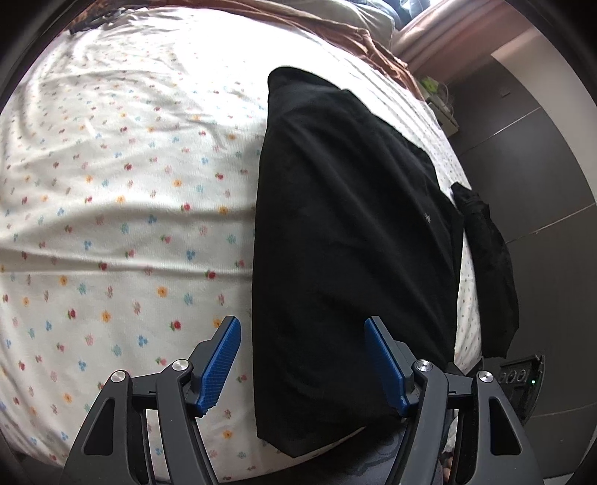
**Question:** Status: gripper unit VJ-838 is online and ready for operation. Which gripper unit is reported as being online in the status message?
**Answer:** The gripper unit reported as being online is VJ-838.

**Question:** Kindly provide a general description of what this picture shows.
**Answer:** The picture shows a view from above of a black cloth item laid on a bed with a printed sheet, with two gripper jaws visible in the foreground and dark floor tiles to the right.

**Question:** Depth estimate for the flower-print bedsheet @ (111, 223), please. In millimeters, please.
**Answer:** about 117 mm

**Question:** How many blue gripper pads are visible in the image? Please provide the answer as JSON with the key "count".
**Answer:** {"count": 2}

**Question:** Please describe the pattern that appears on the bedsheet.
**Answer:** The bedsheet bears a scattered pattern of small, multicoloured floral motifs on a white background.

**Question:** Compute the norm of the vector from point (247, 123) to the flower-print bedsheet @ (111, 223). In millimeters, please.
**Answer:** about 162 mm

